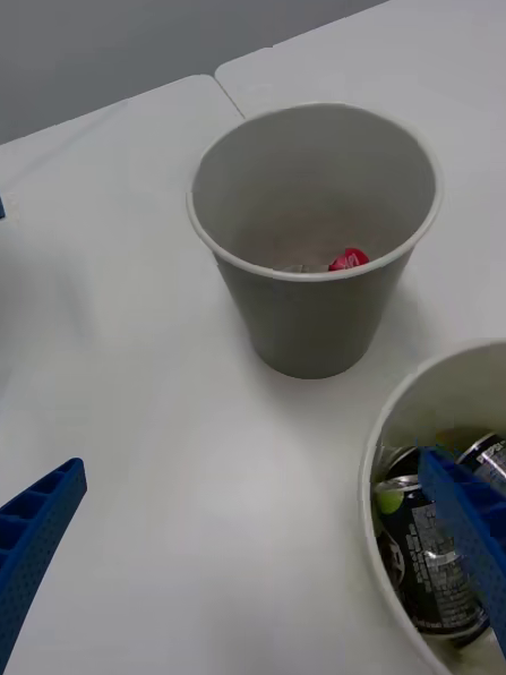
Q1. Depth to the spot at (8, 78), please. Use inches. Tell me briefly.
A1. 32 inches or so.

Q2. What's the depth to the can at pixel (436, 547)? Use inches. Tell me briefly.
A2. About 13 inches from the camera.

